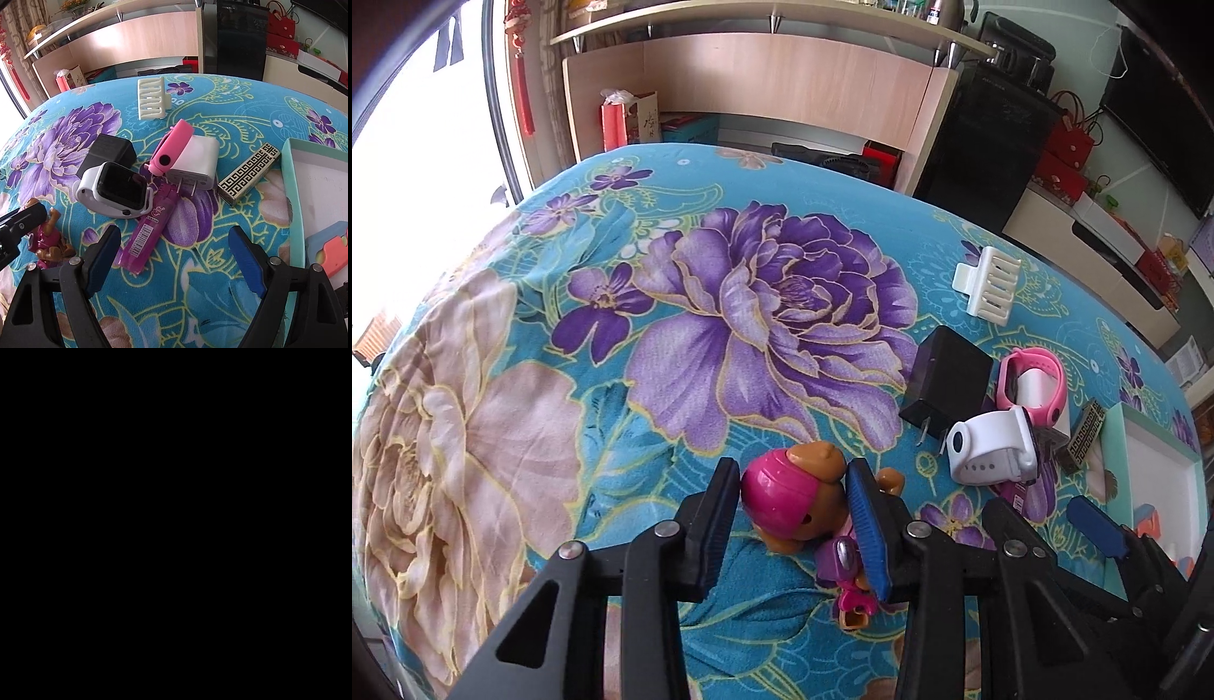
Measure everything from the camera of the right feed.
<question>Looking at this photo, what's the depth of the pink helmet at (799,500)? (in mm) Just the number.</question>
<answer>109</answer>
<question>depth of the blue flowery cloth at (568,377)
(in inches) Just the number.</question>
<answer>6.0</answer>
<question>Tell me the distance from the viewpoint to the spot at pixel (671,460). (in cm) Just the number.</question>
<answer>14.0</answer>
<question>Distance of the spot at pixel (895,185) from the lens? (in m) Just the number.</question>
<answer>1.083</answer>
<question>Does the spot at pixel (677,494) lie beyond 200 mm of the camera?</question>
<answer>no</answer>
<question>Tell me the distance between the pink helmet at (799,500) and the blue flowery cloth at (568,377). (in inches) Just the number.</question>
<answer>5.4</answer>
